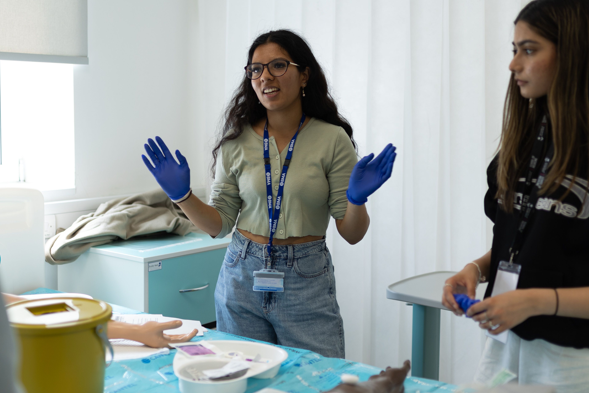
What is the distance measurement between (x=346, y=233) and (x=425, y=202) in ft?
2.78

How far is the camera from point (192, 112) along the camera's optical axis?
3.40 meters

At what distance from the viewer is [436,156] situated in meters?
2.52

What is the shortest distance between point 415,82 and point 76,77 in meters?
1.58

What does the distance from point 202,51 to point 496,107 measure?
1.67 meters

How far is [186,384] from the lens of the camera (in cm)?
116

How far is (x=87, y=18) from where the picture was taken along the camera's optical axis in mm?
2815

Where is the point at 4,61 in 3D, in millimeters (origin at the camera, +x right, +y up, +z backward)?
(-1368, 636, -2785)

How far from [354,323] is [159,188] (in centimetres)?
119

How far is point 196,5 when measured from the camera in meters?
3.33

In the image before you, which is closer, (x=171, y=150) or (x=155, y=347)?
(x=155, y=347)

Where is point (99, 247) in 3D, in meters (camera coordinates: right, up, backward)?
(-0.86, -0.22, -2.61)

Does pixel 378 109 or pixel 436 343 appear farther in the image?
pixel 378 109

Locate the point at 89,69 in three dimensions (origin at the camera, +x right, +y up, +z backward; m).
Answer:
(-0.99, 0.61, -2.86)

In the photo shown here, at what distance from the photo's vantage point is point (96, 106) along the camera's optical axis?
291cm

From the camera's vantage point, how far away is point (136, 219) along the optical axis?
278 centimetres

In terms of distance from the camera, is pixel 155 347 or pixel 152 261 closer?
pixel 155 347

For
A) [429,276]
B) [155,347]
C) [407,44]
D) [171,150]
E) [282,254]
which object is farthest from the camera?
[171,150]

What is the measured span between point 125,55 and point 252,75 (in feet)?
4.61

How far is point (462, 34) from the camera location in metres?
2.44

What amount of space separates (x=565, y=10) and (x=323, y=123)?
0.86 metres

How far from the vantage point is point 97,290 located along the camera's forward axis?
263cm

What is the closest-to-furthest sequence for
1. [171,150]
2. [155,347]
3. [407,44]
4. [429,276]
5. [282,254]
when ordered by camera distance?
[155,347]
[282,254]
[429,276]
[407,44]
[171,150]
